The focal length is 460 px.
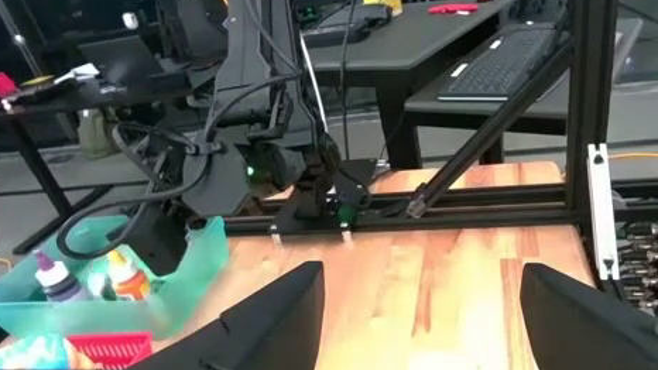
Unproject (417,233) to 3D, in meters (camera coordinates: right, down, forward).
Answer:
(0.121, 0.067, 0.614)

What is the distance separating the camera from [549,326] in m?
0.085

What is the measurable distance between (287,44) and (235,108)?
0.329ft

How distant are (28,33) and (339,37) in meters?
3.794

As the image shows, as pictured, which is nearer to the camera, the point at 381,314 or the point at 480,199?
the point at 381,314

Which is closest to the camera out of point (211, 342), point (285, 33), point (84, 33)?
point (211, 342)

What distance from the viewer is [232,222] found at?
0.730 metres

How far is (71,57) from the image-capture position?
3.901m

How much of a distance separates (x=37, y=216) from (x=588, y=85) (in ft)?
11.268

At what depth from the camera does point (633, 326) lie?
0.066 meters

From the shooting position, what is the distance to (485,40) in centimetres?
108.4

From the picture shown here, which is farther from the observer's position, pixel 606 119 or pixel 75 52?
pixel 75 52

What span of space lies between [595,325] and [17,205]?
13.026ft

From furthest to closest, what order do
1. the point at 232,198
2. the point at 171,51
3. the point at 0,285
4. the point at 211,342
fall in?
the point at 171,51 > the point at 0,285 > the point at 232,198 > the point at 211,342

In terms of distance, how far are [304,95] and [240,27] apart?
9.7 cm

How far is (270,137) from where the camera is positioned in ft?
1.497

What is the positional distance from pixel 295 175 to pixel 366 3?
901 millimetres

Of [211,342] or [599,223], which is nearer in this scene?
[211,342]

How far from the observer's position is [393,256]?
585 mm

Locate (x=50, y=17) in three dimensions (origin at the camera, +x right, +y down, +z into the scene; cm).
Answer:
(-215.0, -129.7, 384.6)

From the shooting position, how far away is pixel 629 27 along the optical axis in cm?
98.5

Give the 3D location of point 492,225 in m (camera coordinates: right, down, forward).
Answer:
(0.218, 0.053, 0.587)

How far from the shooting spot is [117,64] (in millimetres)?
2217
